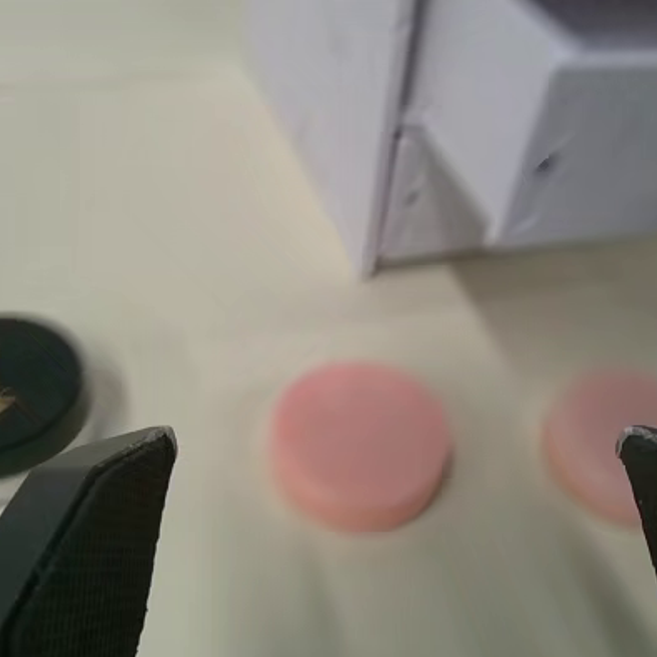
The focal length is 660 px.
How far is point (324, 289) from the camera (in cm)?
25.7
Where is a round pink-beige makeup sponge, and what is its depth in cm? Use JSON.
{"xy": [359, 444], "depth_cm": 19.6}
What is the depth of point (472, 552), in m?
0.187
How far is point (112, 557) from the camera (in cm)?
7.5
